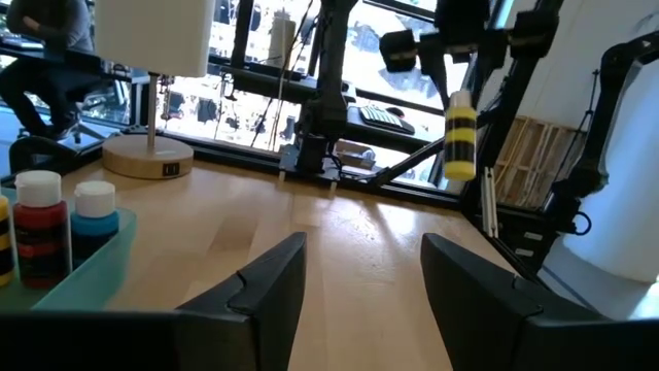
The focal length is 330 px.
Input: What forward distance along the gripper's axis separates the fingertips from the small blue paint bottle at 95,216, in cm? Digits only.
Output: 14.6
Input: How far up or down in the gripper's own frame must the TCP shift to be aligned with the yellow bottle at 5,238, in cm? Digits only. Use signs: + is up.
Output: -7.3
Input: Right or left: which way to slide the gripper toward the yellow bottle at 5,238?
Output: left
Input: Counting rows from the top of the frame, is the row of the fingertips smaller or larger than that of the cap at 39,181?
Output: Larger
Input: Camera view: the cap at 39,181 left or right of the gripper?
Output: left
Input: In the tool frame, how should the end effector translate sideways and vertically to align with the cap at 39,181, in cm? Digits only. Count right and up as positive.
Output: (-24.1, -2.8)
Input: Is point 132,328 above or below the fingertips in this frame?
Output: Below
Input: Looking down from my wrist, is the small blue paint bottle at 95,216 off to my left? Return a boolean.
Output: True
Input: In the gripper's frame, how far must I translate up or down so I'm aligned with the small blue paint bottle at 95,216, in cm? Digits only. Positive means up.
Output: -5.7
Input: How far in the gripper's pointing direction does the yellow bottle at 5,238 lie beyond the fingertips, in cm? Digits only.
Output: 14.0
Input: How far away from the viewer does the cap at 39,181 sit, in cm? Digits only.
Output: 25.9
